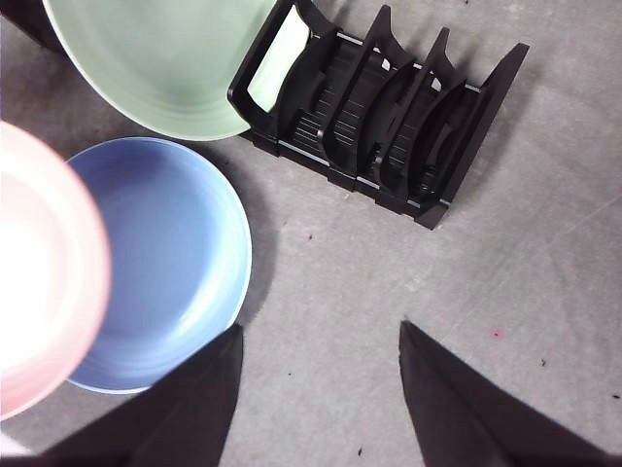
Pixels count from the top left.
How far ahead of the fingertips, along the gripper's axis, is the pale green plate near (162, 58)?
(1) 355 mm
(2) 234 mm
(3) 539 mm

(2) 234 mm

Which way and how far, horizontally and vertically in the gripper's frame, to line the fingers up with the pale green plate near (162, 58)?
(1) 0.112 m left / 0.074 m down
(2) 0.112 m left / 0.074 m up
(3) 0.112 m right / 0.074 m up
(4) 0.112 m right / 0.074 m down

(2) 0.112 m left / 0.074 m up

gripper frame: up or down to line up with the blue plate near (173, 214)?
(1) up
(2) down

(2) down

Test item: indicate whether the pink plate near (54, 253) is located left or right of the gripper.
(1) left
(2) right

(1) left

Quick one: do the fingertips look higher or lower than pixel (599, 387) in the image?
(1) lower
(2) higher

(2) higher

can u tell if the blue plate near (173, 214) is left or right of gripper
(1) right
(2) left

(2) left

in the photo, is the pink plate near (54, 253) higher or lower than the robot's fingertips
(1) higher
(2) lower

(1) higher

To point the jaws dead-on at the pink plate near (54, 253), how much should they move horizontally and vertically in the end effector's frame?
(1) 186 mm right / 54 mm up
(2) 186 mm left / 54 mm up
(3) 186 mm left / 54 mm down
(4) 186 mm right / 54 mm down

(3) 186 mm left / 54 mm down

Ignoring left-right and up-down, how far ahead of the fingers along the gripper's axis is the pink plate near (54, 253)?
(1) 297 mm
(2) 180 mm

(2) 180 mm

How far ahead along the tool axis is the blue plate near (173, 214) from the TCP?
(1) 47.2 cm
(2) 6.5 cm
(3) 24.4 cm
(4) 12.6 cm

(3) 24.4 cm

